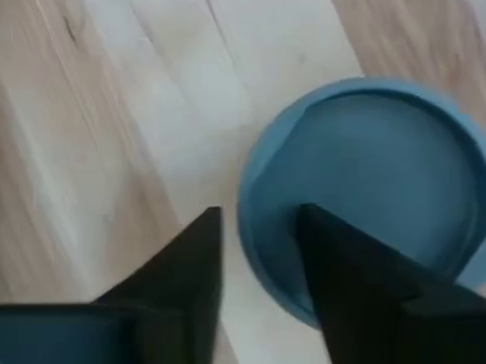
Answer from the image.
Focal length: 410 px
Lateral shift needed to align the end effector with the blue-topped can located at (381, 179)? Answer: right: 33 mm
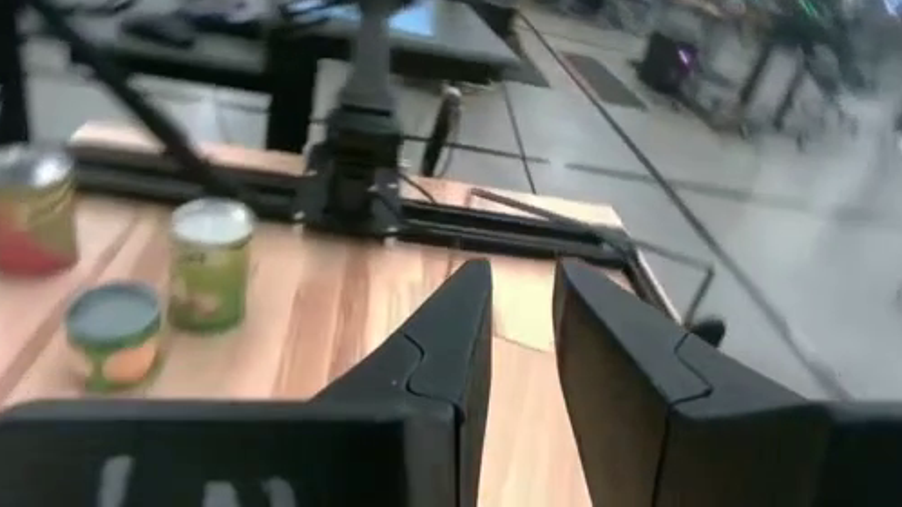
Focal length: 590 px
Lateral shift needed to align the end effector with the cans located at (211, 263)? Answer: left: 221 mm
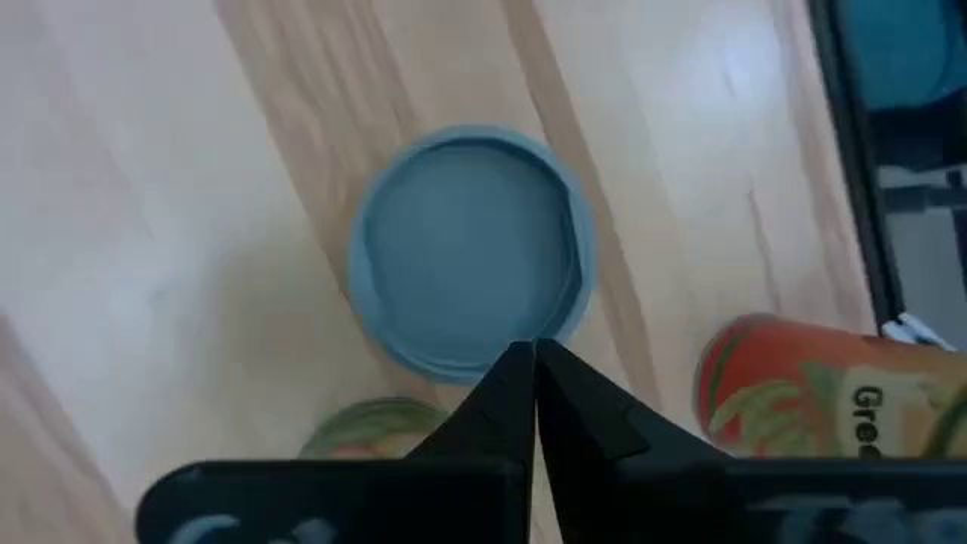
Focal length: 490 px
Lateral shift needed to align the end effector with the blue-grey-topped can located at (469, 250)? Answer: left: 17 mm
